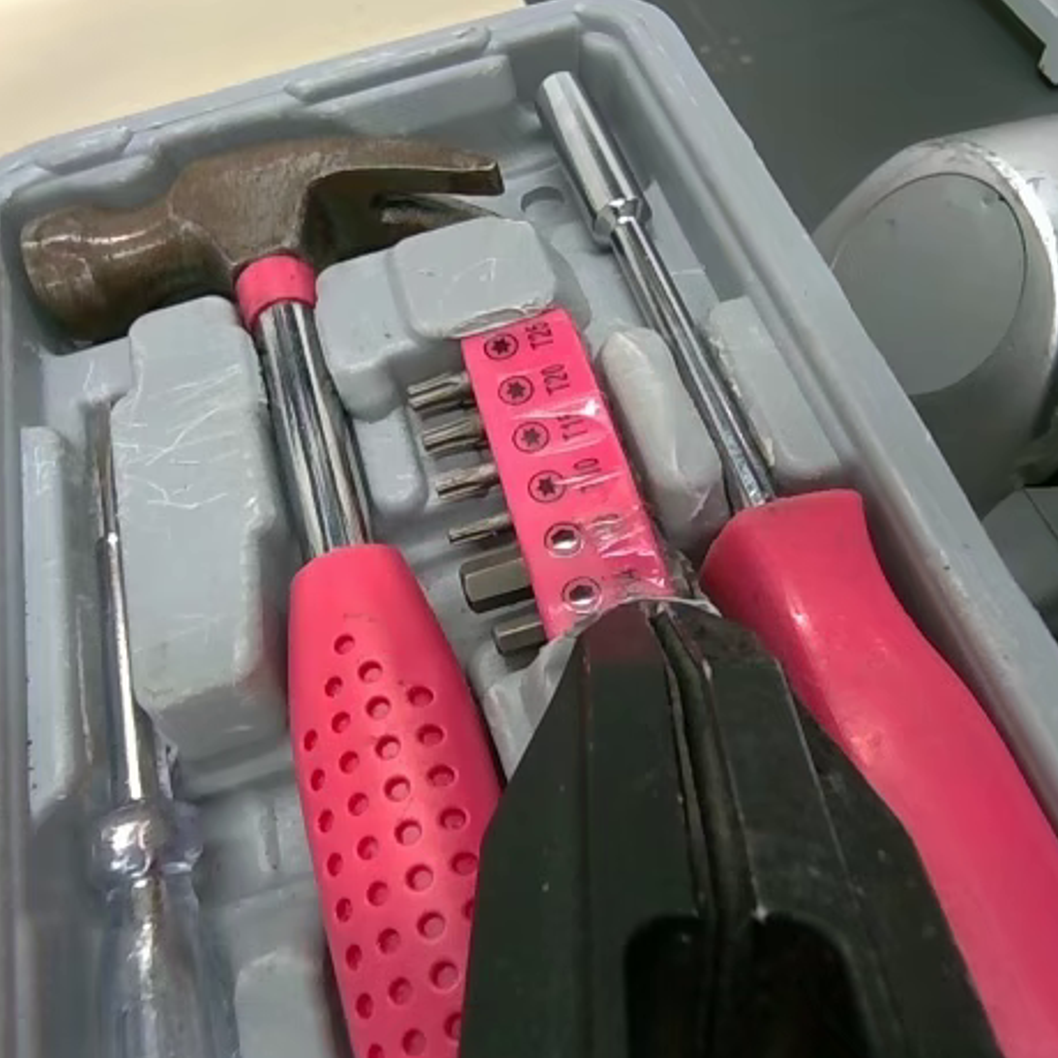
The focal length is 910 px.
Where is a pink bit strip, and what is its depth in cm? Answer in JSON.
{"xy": [547, 450], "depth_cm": 11.5}
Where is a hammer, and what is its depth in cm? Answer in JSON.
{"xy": [261, 220], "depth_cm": 13.5}
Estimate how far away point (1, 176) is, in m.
0.138
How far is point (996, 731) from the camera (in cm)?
9.4
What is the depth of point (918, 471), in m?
0.111
